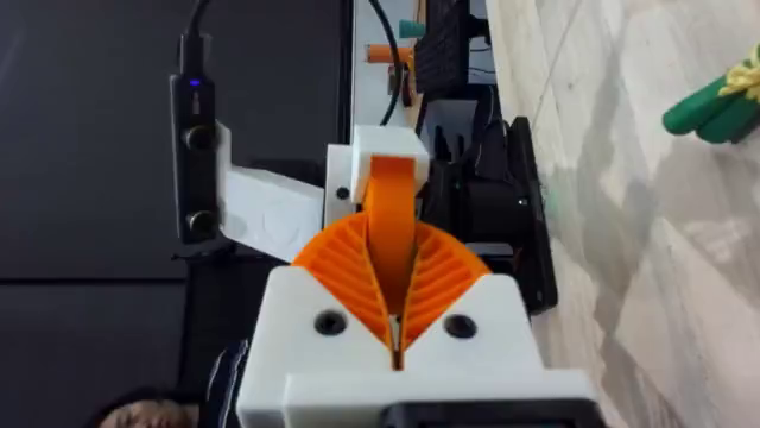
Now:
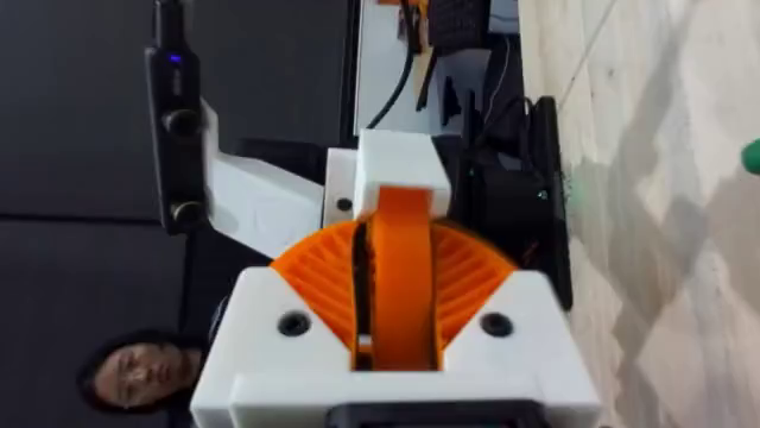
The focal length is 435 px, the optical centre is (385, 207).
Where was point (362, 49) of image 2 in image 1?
[356, 103]
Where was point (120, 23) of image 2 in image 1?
[126, 88]
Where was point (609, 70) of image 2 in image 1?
[569, 84]
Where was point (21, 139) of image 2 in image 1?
[26, 200]
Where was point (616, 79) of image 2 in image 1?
[575, 91]
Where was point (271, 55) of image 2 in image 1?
[269, 112]
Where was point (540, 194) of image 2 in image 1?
[521, 201]
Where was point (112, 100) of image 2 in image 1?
[115, 159]
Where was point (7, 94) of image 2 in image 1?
[15, 158]
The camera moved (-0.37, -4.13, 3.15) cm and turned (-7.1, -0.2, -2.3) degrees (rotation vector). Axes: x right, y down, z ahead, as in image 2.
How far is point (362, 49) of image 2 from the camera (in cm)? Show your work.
Match in image 1: (356, 103)
Lens distortion: small
Without the rotation = (356, 103) rotated by (7.1, 0.2, 2.3) degrees = (362, 43)
Disparity in y = 43 - 49 = -6 px, too small to triangulate
Depth ≈ 223.5 cm
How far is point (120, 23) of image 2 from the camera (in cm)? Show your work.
Match in image 1: (126, 88)
Lens distortion: small
Without the rotation = (126, 88) rotated by (7.1, 0.2, 2.3) degrees = (123, 17)
Disparity in y = 17 - 23 = -6 px, too small to triangulate
Depth ≈ 216.1 cm
